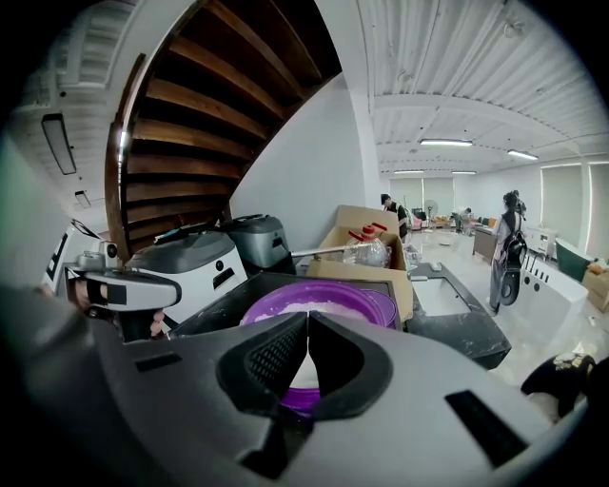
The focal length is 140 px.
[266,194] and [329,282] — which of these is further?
[266,194]

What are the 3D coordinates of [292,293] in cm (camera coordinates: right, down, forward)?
(-2.5, 8.0, 21.9)

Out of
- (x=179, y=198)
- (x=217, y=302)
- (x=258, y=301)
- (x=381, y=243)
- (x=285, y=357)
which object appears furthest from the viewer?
(x=179, y=198)

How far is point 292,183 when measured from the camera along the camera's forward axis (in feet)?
4.73

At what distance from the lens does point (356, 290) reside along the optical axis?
0.19 meters

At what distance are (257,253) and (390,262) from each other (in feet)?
3.36

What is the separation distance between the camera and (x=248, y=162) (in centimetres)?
146.8

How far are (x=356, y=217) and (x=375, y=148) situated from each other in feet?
4.32

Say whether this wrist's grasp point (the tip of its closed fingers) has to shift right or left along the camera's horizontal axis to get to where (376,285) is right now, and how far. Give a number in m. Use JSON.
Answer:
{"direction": "right", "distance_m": 0.236}

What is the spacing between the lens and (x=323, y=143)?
123.0 cm

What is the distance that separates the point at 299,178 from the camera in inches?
55.23

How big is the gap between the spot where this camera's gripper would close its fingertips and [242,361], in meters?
0.07

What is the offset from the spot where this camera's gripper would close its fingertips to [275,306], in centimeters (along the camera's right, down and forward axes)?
(-4.2, 4.3, 9.5)

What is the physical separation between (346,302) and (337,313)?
0.02 m

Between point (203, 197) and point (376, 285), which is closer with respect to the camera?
point (376, 285)

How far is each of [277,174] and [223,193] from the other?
0.75 meters

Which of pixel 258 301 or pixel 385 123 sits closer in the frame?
pixel 258 301

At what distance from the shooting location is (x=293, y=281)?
1.874ft

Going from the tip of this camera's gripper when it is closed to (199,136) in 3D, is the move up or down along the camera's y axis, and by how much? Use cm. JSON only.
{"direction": "up", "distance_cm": 91.0}

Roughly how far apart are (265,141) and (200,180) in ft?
2.71

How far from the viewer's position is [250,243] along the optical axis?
110.8 cm

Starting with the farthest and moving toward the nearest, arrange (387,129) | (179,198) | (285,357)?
(387,129), (179,198), (285,357)

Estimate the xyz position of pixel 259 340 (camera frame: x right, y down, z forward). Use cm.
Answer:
(-2.4, 4.8, 6.0)

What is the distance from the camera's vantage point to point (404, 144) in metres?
2.69

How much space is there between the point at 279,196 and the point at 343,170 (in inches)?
28.47

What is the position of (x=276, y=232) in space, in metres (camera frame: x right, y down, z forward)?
(-0.290, -0.089, 1.284)

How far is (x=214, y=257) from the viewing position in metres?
0.62
